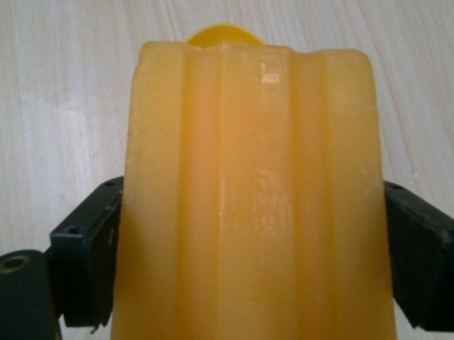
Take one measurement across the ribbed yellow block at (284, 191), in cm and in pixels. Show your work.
Physical span ≈ 6.5 cm
Endpoints: (125, 191), (382, 191)
Span in pixels = 382 − 125 = 257 px
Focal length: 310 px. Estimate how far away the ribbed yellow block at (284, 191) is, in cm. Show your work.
Depth = focal length × physical span ÷ span in pixels = 310 × 6.5 ÷ 257 = 7.8 cm
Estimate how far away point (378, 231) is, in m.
0.077
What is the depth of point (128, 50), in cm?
22.7
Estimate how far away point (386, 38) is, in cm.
23.9
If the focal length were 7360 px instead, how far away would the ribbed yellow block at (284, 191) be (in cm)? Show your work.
Depth = focal length × physical span ÷ span in pixels = 7360 × 6.5 ÷ 257 = 186.1 cm
